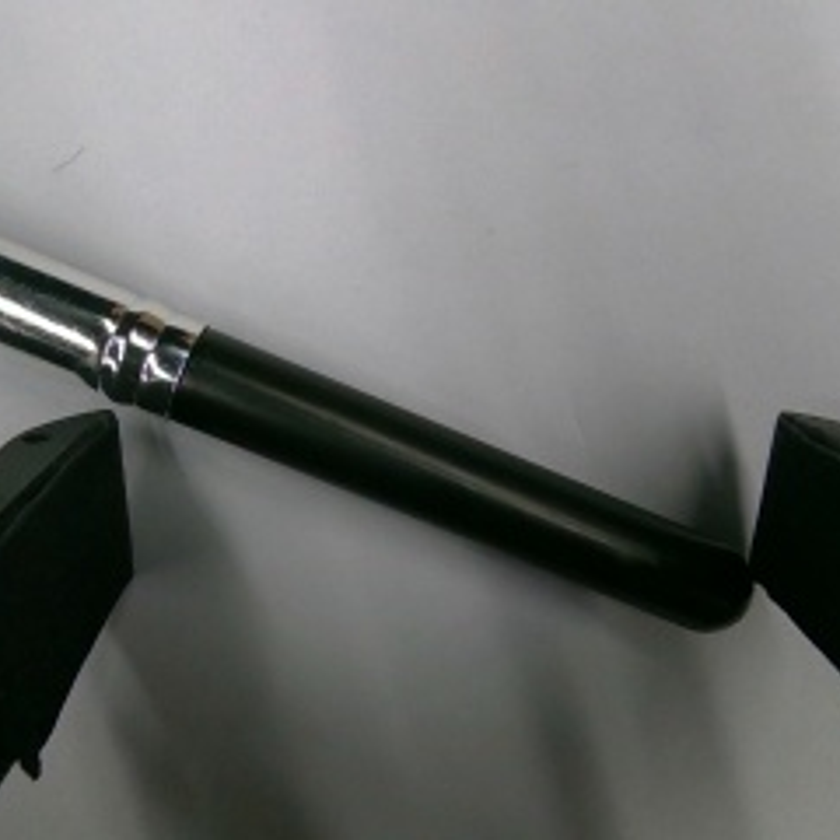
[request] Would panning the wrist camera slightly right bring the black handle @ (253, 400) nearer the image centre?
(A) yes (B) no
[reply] B
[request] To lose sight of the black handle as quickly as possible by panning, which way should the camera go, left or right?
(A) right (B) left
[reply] A
